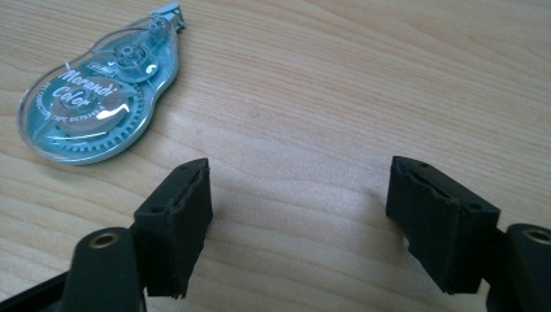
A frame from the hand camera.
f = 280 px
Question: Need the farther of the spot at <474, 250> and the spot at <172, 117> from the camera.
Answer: The spot at <172, 117>

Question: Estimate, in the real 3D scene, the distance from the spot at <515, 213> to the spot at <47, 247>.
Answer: Around 17.6 cm

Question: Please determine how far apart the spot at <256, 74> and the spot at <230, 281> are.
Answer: Around 9.3 cm

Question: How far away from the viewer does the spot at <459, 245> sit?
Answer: Around 6.3 cm

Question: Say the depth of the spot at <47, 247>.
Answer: Around 10.3 cm

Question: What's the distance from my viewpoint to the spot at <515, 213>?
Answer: Around 10.7 cm

